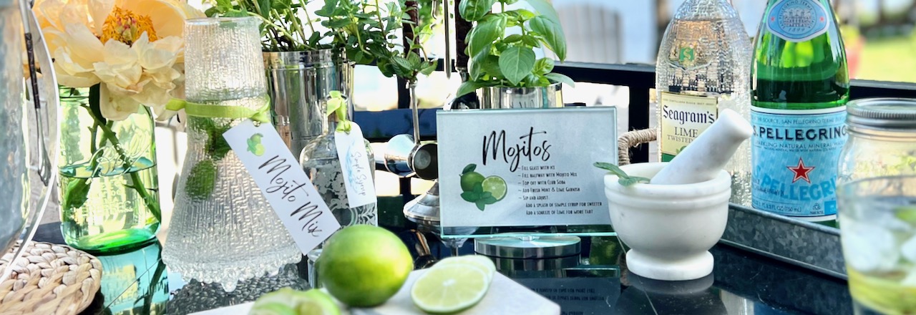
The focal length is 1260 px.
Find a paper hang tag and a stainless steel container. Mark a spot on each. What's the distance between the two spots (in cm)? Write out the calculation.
Paper hang tag: at (283, 183), depth ≈ 113.2 cm
Stainless steel container: at (304, 91), depth ≈ 123.9 cm
Difference in the image plane ≈ 8.9 cm
Depth difference = 123.9 - 113.2 = 10.7 cm
Straight-line distance = √(difference in the image plane² + depth difference²) = √(8.9² + 10.7²) = 13.9 cm
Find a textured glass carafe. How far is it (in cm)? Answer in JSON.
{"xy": [215, 171], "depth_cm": 113.5}
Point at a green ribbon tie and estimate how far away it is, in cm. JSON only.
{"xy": [221, 111], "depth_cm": 111.6}
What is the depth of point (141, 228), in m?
1.277
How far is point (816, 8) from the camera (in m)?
1.148
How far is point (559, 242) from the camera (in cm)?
120.3
